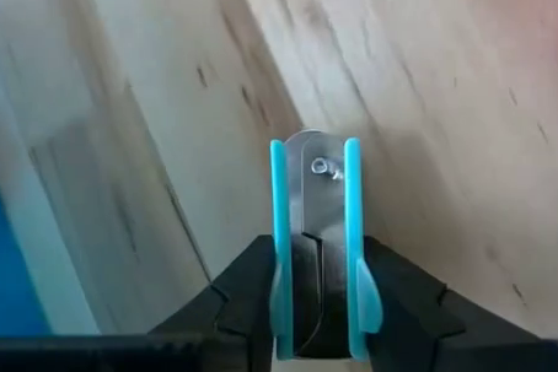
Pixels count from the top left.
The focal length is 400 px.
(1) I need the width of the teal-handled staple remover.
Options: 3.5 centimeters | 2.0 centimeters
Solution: 2.0 centimeters
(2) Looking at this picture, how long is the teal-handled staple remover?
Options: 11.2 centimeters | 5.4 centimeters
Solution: 5.4 centimeters
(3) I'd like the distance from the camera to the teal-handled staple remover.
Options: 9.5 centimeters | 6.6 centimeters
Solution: 9.5 centimeters
